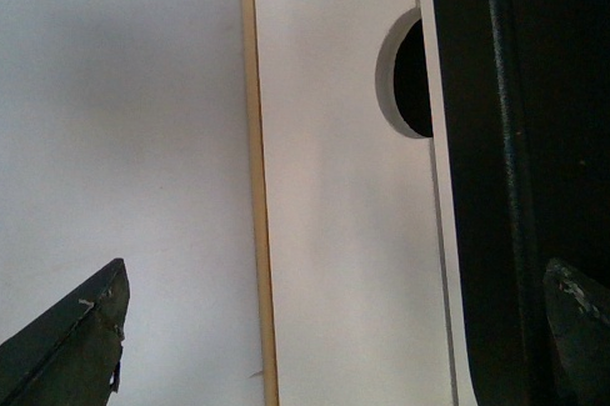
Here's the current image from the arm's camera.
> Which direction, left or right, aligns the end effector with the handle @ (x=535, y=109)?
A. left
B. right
B
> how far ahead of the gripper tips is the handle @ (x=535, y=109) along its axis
0.006 metres.
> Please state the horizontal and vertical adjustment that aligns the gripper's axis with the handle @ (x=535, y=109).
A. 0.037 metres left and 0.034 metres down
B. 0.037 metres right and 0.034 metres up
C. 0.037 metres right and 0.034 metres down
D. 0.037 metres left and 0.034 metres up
B
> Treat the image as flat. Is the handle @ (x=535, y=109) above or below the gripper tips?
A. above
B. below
A
